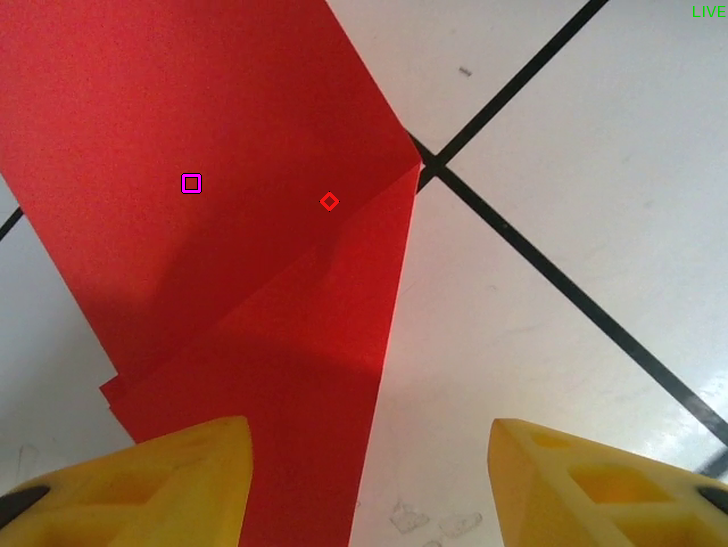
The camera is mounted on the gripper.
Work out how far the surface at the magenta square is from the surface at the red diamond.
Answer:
4.5 cm.
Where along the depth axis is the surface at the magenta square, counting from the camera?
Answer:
14.0 cm.
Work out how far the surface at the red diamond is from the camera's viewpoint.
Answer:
13.0 cm.
